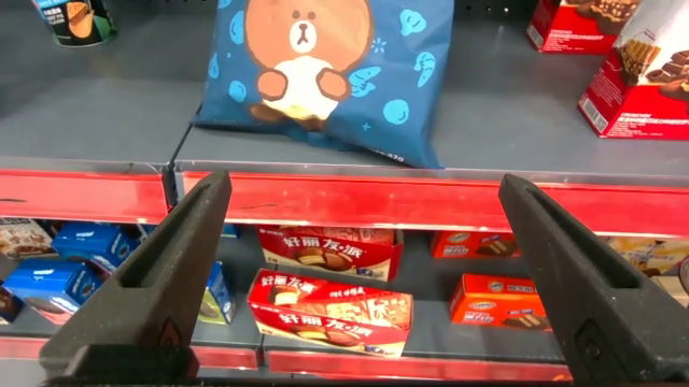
Q: the can at <78, 19> or the cracker box at <342, 316> nearer to camera
Answer in a sentence.
A: Looking at the can at <78, 19> and the cracker box at <342, 316>, what sits nearer the lens is the can.
Q: How long would a straight line from the cracker box at <342, 316> to the can at <78, 19> be? Report lengths in cm. Answer in a sentence.
A: The estimated distance from the can at <78, 19> to the cracker box at <342, 316> is 46 cm.
Q: Length of the cracker box at <342, 316> (longest side)? Report lengths in cm. Answer in a sentence.
A: The true length of the cracker box at <342, 316>, not its pixel size, is 23 cm.
